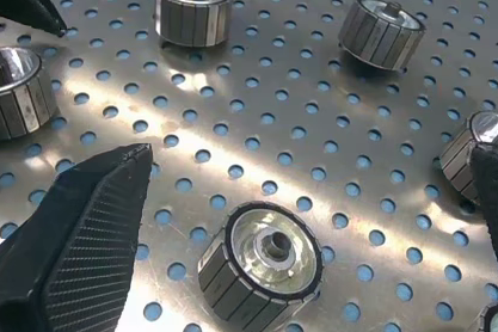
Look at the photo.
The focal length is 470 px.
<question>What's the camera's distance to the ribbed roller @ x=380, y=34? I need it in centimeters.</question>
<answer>About 24.0 cm.</answer>
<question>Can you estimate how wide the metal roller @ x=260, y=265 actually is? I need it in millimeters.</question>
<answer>About 45 mm.</answer>
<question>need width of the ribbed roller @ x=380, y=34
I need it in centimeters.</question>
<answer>About 4.0 cm.</answer>
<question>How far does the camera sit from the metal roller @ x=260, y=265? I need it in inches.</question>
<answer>About 6.2 in.</answer>
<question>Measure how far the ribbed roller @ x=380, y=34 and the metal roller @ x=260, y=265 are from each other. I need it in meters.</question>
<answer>About 0.137 m.</answer>
